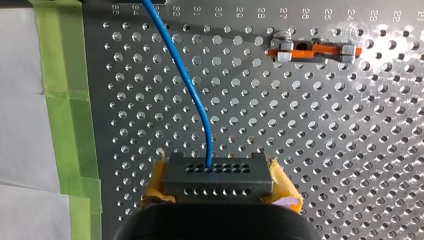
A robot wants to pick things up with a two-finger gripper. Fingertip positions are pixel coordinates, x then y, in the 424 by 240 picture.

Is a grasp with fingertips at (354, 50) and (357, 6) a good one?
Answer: No

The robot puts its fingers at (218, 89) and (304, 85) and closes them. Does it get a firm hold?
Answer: No

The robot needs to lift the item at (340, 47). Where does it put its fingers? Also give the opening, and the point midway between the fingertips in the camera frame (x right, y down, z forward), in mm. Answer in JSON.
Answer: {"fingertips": [[308, 75], [314, 26]], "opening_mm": 40, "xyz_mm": [84, -66, 259]}

